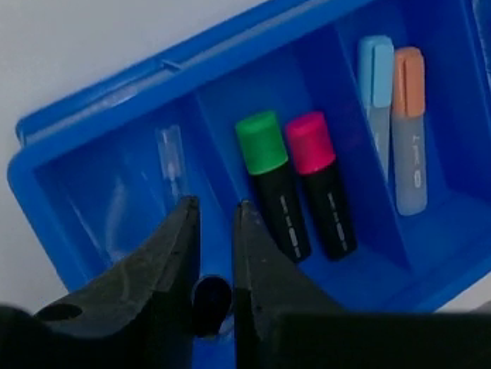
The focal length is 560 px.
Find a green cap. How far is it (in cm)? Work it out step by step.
Pixel: (258, 132)
Opposite edges: (253, 115), (269, 170)
Apparent size = √((269 − 253)² + (170 − 115)²) = 57 px
True size ≈ 3.4 cm
Distance from the camera = focal length × true size / apparent size = 560 × 3.4 / 57 = 33.4 cm
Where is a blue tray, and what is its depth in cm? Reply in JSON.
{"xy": [490, 221], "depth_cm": 36.6}
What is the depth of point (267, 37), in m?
0.248
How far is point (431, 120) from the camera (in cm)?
39.4
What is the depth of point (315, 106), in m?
0.354
